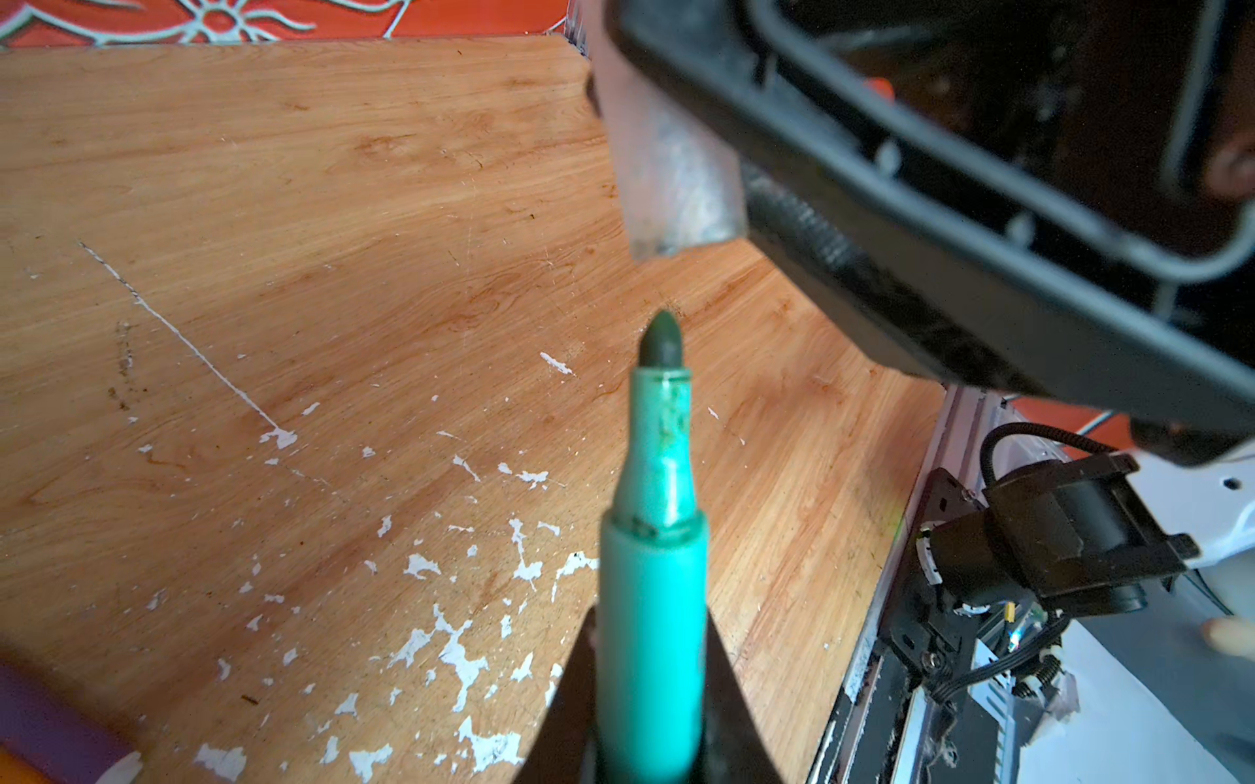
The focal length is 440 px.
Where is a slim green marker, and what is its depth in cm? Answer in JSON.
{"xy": [655, 534], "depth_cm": 5.5}
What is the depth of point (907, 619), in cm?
33.8
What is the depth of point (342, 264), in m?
0.325
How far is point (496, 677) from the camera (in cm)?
23.3
